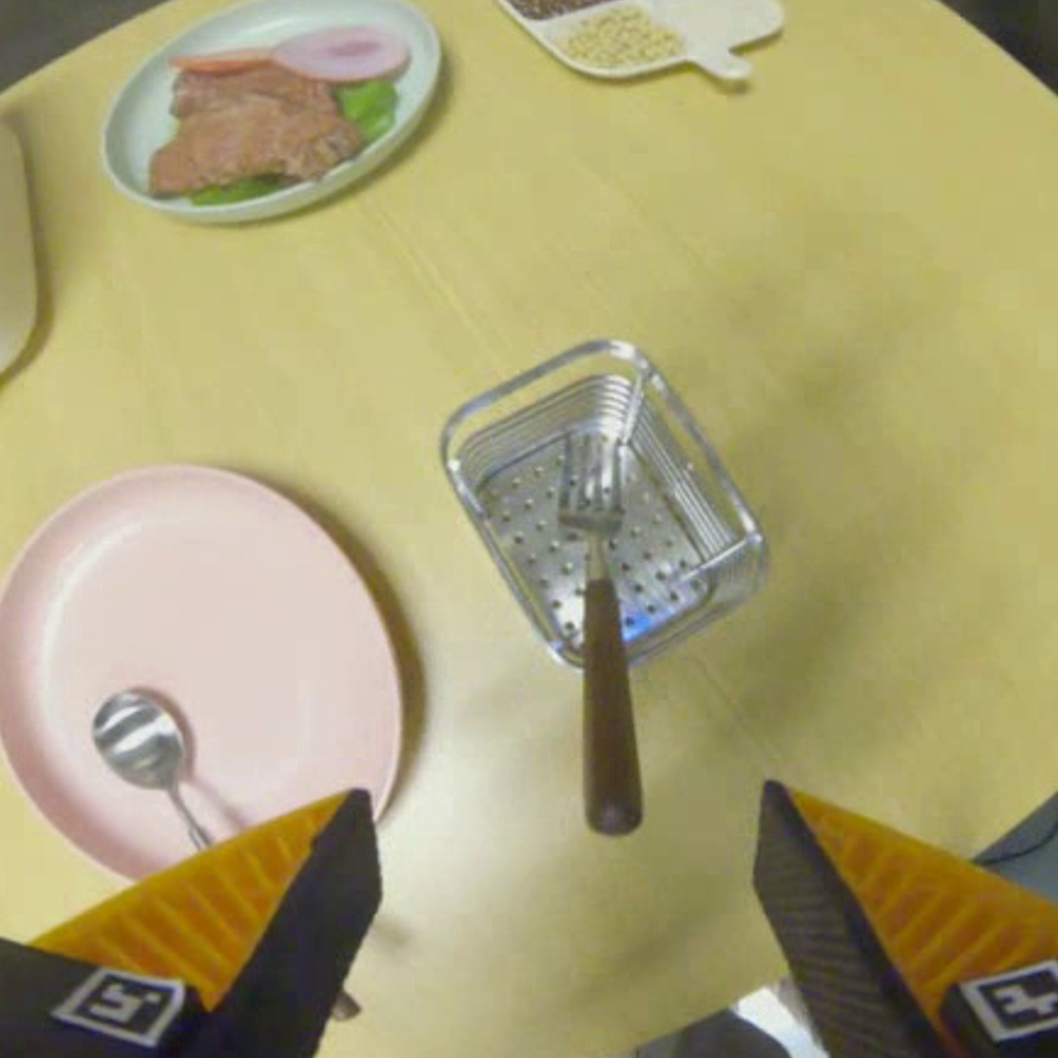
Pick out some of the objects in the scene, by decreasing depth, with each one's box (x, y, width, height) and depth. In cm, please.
1. cooked meat: [149, 83, 214, 114], 33.6 cm
2. metal spoon: [93, 690, 268, 329], 28.6 cm

